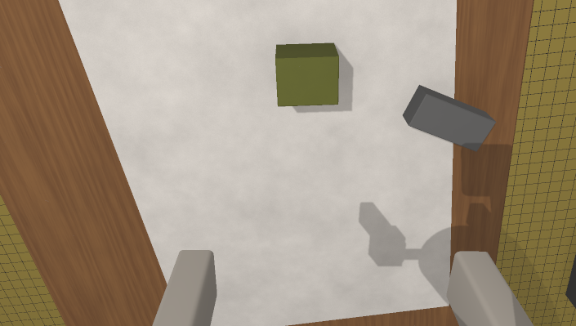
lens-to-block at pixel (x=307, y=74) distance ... 38.2 centimetres
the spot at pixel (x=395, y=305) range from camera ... 57.9 centimetres
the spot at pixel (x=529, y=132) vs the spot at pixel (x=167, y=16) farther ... the spot at pixel (x=529, y=132)
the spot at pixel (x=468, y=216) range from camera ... 51.3 centimetres
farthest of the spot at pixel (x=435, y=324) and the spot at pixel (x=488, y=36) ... the spot at pixel (x=435, y=324)
